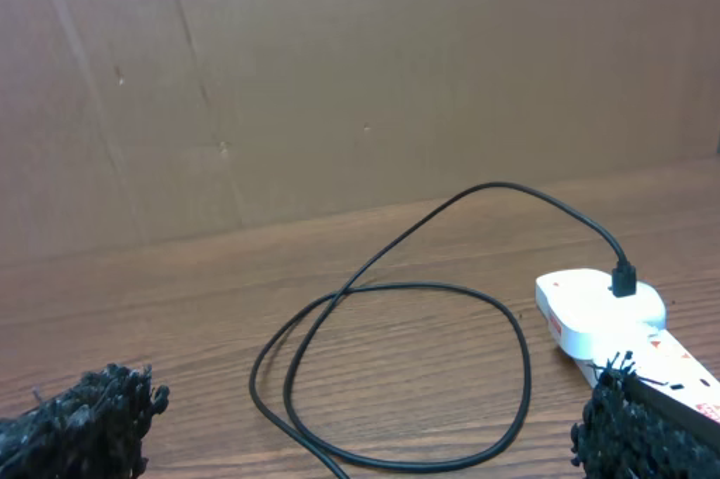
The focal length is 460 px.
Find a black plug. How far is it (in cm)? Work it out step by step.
Position in the image: (625, 270)
Edge pixels: (624, 260), (624, 295)
Span in the image = 295 - 260 = 35 px
Physical span ≈ 2.4 cm
Depth = focal length × physical span / span in the image = 460 × 2.4 / 35 = 31.5 cm
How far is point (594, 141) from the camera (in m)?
0.598
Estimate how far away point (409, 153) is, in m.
0.606
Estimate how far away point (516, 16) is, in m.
0.535
